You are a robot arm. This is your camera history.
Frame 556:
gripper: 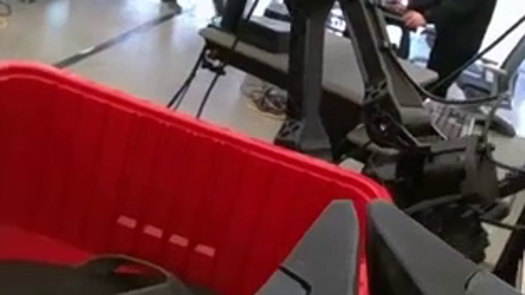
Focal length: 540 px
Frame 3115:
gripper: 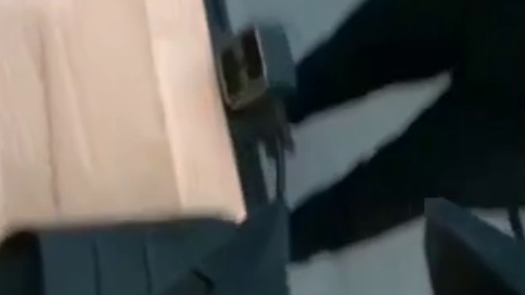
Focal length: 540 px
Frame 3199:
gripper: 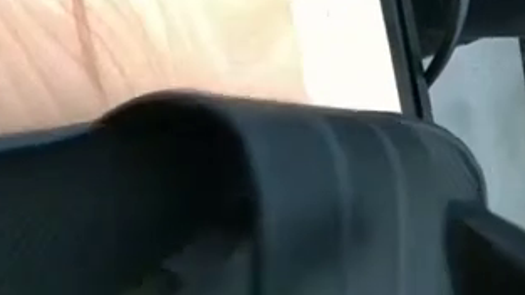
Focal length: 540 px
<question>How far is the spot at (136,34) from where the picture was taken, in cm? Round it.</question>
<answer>Approximately 15 centimeters.</answer>
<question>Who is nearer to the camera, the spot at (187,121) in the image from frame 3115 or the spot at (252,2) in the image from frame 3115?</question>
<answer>Should be the spot at (187,121) in the image from frame 3115.</answer>
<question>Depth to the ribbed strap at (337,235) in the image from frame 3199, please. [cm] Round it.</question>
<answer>Its depth is about 12 centimeters.</answer>
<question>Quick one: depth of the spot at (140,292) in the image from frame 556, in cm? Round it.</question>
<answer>It's roughly 55 centimeters from the lens.</answer>
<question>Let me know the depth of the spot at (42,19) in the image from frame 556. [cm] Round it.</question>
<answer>About 435 centimeters from the camera.</answer>
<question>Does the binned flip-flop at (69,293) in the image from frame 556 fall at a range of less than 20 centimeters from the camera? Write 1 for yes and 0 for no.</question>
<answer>0</answer>
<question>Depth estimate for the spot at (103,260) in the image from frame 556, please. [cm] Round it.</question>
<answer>Roughly 63 centimeters.</answer>
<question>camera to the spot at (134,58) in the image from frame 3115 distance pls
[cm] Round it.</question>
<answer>35 centimeters or so.</answer>
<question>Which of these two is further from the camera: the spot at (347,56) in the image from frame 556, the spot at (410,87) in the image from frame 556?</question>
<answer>the spot at (347,56) in the image from frame 556</answer>
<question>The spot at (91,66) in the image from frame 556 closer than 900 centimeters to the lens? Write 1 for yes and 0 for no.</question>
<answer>1</answer>
